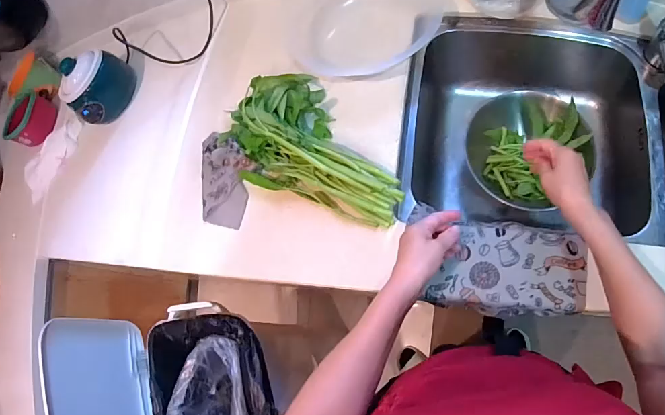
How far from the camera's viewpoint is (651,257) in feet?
1.503

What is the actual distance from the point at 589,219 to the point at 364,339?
279mm

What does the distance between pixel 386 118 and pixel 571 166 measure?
292mm

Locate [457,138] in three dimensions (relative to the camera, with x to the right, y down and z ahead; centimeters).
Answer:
(24.1, -14.3, 78.6)

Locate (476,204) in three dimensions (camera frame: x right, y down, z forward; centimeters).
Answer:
(27.7, -1.0, 77.0)

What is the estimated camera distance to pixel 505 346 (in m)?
0.402

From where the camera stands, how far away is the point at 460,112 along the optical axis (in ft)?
2.583

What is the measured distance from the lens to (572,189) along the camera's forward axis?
409 millimetres

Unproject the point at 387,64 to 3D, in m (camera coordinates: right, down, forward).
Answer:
(0.081, -0.236, 0.644)

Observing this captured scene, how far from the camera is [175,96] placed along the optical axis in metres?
0.791

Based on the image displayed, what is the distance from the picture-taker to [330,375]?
15.18 inches

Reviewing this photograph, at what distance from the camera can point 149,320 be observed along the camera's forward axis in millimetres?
1126

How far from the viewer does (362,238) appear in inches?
22.72

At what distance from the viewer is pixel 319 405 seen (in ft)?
1.206

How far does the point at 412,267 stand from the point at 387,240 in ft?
0.377

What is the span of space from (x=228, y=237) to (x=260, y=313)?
935mm
